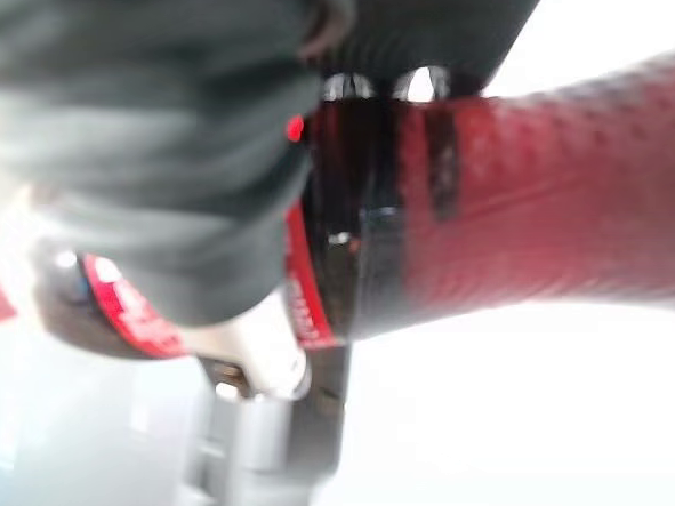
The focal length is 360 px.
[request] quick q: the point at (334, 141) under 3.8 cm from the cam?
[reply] no
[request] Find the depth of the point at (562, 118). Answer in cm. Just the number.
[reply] 8.5
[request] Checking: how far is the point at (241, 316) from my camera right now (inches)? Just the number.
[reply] 3.1
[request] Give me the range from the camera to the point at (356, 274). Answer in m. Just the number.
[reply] 0.099
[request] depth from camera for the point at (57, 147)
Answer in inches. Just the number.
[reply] 2.1
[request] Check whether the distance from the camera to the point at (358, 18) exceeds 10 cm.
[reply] no
